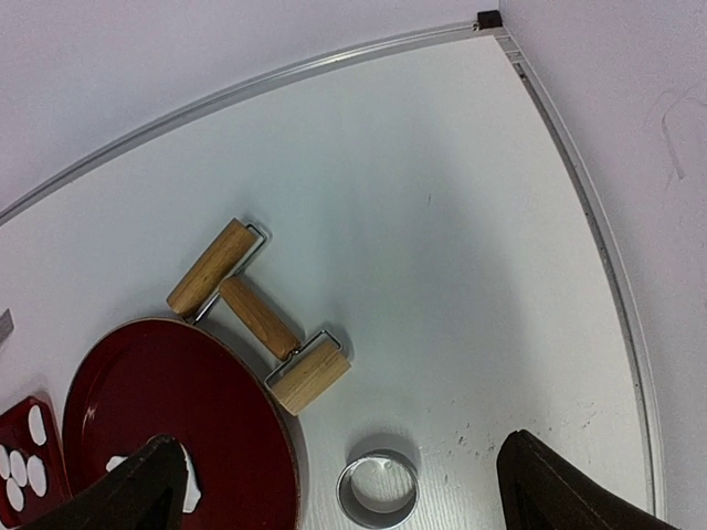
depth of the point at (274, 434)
The point at (274, 434) sits about 0.297 m away.
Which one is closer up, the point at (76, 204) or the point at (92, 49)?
The point at (92, 49) is closer to the camera.
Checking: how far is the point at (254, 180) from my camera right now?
0.382 m, roughly.
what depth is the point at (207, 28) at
Approximately 0.363 m.
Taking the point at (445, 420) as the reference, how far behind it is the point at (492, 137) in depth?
I'd say 0.059 m.
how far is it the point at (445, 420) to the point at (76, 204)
Straight line: 0.545 m.
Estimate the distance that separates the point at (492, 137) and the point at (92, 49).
~0.465 m
